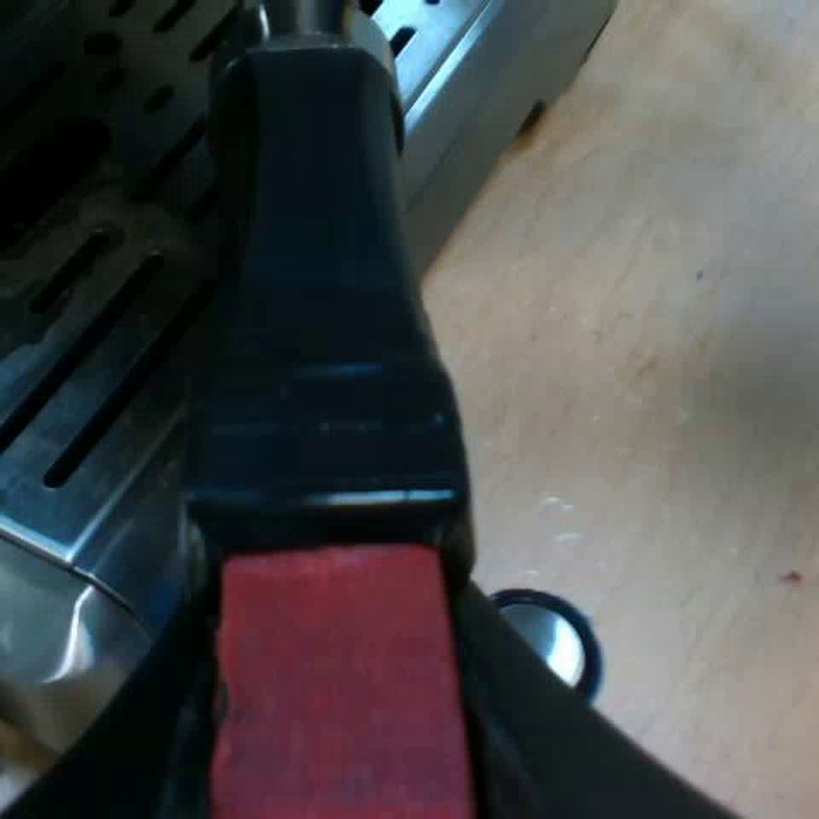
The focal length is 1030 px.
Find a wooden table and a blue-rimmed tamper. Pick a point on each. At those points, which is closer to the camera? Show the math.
Wooden table: pixel (649, 342), depth ~ 30.7 cm
Blue-rimmed tamper: pixel (551, 638), depth ~ 17.9 cm
Depths: 17.9 < 30.7
Closer to the camera: blue-rimmed tamper
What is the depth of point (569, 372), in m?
0.300
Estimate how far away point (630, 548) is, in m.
0.267
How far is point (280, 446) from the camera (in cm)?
9.4
